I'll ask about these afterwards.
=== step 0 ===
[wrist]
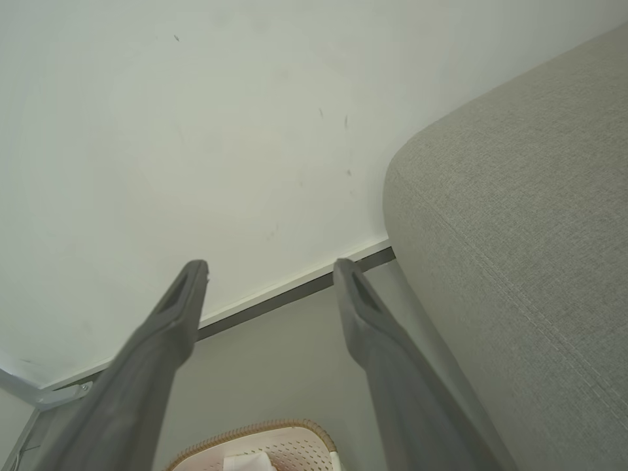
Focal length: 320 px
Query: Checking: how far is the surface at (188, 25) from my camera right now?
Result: Close to 46.0 centimetres.
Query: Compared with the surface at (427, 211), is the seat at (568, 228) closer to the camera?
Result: yes
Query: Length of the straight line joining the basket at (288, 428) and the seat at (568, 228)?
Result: Looks like 38.9 centimetres.
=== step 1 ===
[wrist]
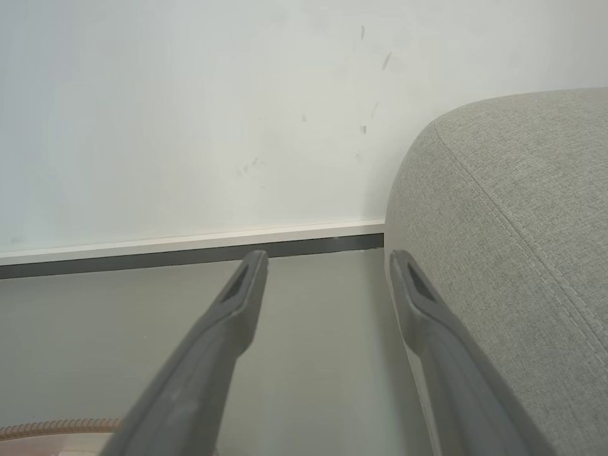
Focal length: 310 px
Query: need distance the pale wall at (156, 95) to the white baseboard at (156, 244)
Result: Estimated: 27.4 centimetres.
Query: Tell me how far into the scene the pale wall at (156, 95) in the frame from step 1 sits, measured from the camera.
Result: It's 45.2 centimetres away.
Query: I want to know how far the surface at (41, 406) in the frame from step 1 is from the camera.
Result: The depth is 45.6 centimetres.
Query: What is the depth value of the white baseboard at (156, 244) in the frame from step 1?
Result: Its depth is about 60.9 centimetres.
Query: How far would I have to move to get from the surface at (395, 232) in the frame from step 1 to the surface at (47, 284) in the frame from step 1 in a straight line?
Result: ~71.5 centimetres
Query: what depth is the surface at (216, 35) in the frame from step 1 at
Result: Looks like 40.3 centimetres.
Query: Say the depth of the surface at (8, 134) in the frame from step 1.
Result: I'd estimate 49.7 centimetres.
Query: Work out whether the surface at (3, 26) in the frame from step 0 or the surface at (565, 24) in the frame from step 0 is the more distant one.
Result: That's the surface at (565, 24) in the frame from step 0.
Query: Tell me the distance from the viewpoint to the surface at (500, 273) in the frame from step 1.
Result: Roughly 17.2 centimetres.
